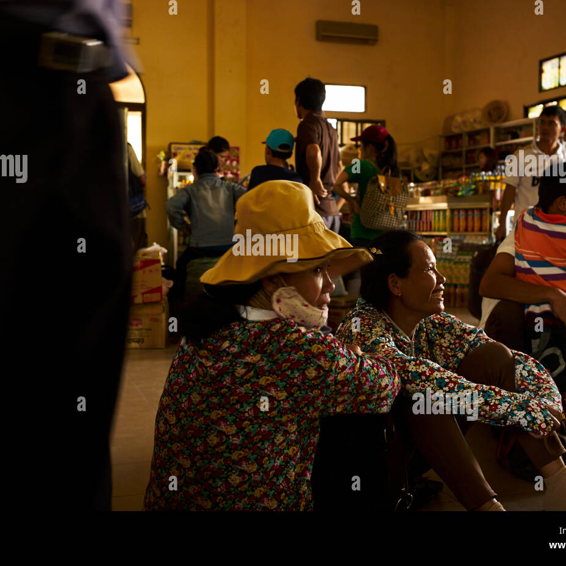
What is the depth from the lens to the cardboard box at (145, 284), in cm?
450.4
